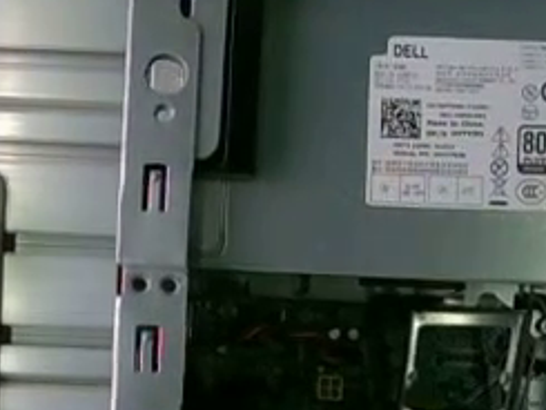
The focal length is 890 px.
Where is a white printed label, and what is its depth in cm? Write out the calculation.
Location: (478, 123)
Edges: (519, 211), (524, 44)
Apparent size = sqrt((524 - 519)^2 + (211 - 44)^2) = 167 px
Actual size ≈ 4.2 cm
Distance from the camera = focal length * actual size / apparent size = 890 * 4.2 / 167 = 22.4 cm
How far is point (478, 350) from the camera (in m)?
0.365
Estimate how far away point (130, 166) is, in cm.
20.9
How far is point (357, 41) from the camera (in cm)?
22.2
